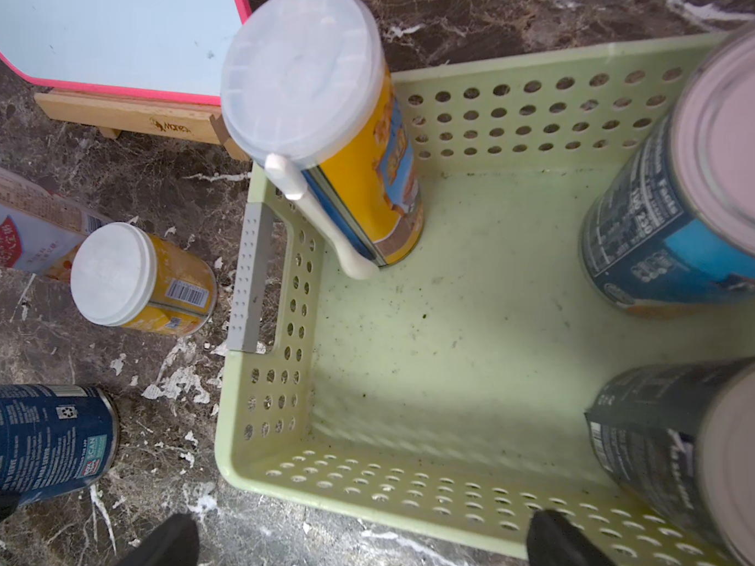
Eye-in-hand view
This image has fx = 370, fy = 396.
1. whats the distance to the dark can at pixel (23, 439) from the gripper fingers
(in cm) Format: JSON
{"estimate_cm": 26.9}
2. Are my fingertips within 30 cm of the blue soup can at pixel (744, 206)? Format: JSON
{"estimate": true}
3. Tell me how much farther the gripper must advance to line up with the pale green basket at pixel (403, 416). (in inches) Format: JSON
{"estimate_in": 5.4}
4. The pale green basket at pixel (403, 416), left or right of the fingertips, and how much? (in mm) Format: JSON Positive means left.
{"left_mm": -30}
